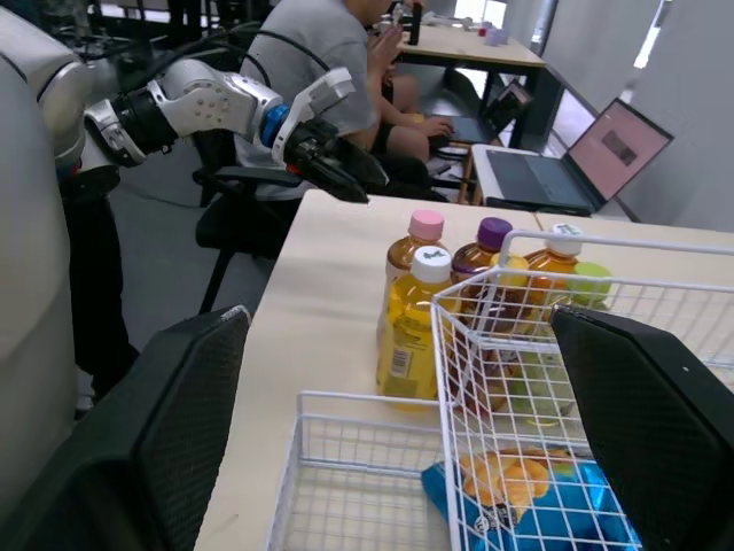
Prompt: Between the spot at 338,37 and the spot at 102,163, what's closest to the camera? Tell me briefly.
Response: the spot at 102,163

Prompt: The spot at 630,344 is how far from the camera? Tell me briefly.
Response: Close to 7.5 cm.

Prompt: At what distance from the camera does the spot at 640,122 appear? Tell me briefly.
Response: Maybe 103.2 cm.

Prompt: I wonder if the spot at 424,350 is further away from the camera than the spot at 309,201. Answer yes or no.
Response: No.

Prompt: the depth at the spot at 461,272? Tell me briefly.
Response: Close to 41.6 cm.

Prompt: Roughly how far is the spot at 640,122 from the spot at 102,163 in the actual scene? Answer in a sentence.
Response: They're about 110.3 cm apart.

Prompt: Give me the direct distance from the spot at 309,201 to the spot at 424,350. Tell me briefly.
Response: About 42.8 cm apart.

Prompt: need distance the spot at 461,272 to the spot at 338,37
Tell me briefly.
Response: 76.8 cm

